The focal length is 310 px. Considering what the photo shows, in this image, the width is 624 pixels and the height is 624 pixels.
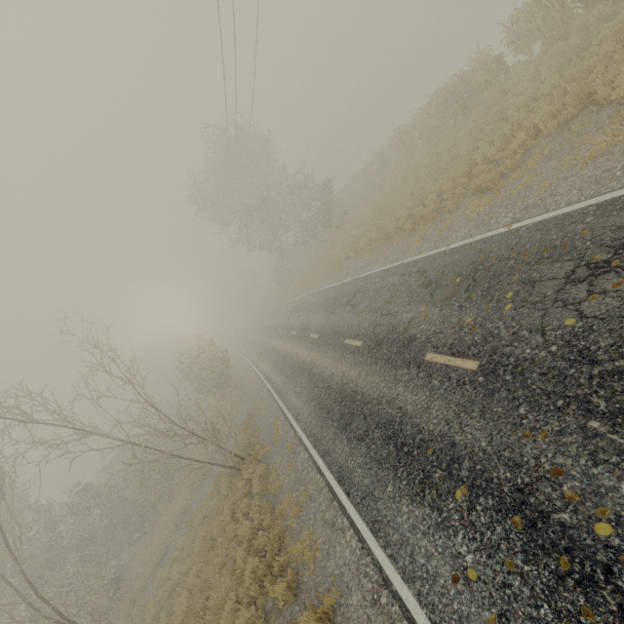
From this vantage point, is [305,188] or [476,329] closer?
[476,329]

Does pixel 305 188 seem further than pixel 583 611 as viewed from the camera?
Yes

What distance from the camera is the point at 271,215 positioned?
87.4 ft

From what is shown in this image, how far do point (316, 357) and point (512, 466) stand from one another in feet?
32.4

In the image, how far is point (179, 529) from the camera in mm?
18734

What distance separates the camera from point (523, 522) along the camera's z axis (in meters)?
3.71

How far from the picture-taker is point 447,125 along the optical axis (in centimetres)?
1697

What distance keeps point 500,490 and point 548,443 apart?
0.88 m

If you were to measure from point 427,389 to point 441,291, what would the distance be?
9.64 ft

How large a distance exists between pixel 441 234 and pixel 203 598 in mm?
14136

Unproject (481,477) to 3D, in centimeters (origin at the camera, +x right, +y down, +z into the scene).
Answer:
(240, 235, 443)

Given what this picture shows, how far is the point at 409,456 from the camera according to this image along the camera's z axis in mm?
5816

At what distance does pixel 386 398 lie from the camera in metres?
7.46

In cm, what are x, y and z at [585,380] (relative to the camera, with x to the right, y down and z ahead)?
(348, 87, 396)

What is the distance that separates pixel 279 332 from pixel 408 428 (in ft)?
64.0

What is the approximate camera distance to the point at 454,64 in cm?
3103

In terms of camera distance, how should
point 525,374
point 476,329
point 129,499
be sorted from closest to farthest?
point 525,374 → point 476,329 → point 129,499

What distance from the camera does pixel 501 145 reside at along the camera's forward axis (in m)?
10.4

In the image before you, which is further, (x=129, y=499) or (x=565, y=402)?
(x=129, y=499)

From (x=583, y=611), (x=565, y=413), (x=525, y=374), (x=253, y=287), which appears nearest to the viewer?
(x=583, y=611)

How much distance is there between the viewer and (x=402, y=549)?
4941mm

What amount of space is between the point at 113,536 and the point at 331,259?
88.9ft

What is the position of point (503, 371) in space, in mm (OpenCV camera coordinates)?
(3116, 975, 5074)
